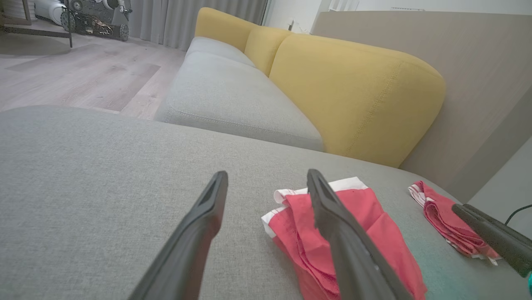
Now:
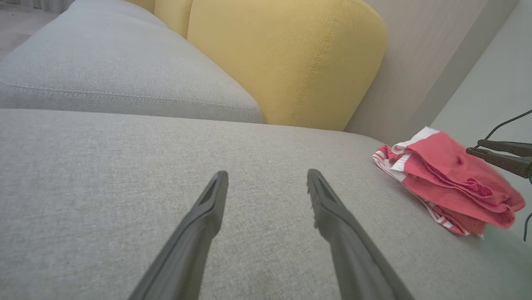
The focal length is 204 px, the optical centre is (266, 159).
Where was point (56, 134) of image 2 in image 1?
[219, 144]
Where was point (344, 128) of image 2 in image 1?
[399, 165]
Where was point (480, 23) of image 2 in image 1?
out of view
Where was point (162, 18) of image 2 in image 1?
[251, 57]
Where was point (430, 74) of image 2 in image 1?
[487, 125]
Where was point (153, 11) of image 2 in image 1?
[244, 51]
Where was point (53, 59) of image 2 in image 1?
[198, 97]
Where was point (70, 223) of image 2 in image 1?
[238, 181]
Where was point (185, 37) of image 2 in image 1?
[268, 75]
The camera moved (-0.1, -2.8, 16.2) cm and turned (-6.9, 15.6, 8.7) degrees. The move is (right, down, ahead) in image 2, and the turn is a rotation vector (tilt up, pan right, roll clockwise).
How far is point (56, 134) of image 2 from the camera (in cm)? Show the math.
In image 1: (219, 144)
Lens distortion: too large to triangulate
Depth by eye ≈ 17.8 cm
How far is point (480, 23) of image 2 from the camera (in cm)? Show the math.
In image 1: out of view, so can't triangulate
Depth by eye ≈ 49.4 cm
